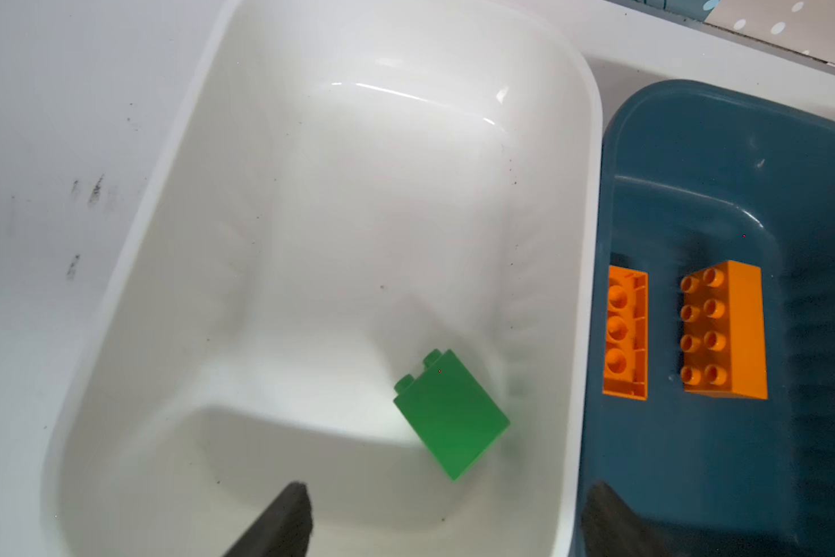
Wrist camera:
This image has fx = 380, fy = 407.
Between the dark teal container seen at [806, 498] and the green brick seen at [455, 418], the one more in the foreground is the green brick.
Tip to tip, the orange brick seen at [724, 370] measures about 0.064 m.
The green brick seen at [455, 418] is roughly 0.040 m across.
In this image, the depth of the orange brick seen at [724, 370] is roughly 0.187 m.
